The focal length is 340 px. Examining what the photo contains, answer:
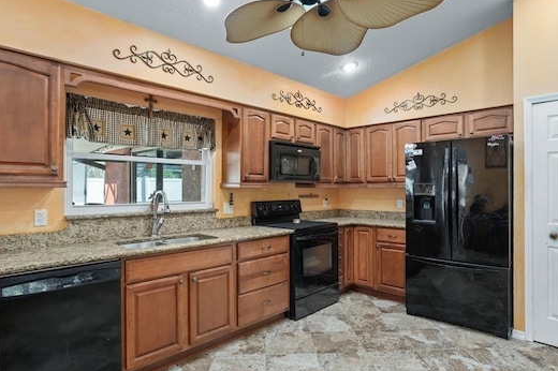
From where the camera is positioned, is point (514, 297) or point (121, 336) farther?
point (514, 297)

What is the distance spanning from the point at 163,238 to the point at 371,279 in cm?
243

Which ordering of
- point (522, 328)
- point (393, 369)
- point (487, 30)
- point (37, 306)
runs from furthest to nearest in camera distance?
1. point (487, 30)
2. point (522, 328)
3. point (393, 369)
4. point (37, 306)

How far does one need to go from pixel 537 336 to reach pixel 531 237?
2.74 ft

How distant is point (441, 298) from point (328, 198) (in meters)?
2.04

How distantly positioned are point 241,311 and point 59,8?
2627 mm

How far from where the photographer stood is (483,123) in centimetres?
350

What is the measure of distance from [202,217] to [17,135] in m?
1.61

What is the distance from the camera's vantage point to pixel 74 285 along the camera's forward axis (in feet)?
6.58

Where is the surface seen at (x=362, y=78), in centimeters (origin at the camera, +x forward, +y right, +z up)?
(419, 104, 133)

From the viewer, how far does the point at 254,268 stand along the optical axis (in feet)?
9.92

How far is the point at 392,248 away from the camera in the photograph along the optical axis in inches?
150

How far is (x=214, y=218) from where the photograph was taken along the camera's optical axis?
344 centimetres

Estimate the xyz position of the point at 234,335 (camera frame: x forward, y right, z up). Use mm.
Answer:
(2953, -387, -1313)

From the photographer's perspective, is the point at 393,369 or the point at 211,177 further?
the point at 211,177

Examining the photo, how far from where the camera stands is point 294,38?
6.35ft

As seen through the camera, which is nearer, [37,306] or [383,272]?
[37,306]

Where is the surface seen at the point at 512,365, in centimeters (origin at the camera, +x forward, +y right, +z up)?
(243, 174, -134)

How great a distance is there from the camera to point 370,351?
269 cm

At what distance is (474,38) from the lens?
3.53 metres

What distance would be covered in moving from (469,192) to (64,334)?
326cm

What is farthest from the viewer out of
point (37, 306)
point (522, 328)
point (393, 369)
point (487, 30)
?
point (487, 30)

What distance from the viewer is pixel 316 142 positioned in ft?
13.7
